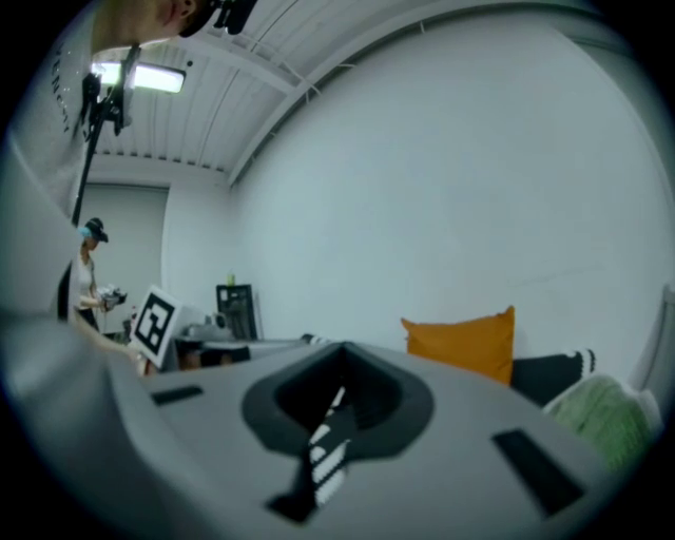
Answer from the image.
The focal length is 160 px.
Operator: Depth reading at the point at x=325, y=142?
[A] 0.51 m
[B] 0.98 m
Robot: [B] 0.98 m
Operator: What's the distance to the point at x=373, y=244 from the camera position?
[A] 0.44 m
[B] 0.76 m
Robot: [B] 0.76 m
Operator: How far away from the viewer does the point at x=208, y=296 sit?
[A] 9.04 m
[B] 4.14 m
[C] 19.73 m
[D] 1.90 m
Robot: [D] 1.90 m
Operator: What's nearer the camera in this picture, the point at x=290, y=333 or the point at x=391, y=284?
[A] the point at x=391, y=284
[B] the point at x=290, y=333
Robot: [A] the point at x=391, y=284
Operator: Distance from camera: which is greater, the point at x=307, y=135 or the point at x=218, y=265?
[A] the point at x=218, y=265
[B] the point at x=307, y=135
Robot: [A] the point at x=218, y=265
